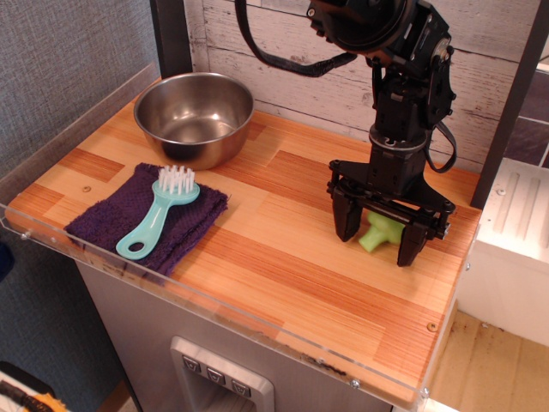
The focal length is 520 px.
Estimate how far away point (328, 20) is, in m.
0.265
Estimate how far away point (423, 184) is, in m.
0.400
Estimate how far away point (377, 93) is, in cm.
36.5
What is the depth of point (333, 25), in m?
0.271
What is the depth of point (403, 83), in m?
0.359
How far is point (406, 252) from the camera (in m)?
0.407
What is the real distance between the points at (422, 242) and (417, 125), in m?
0.092
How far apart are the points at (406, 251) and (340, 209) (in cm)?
6.1
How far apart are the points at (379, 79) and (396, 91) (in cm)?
1.6
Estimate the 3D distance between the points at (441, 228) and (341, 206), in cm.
8.0
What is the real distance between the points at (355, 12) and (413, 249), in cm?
21.5
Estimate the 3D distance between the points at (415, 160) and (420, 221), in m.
0.046
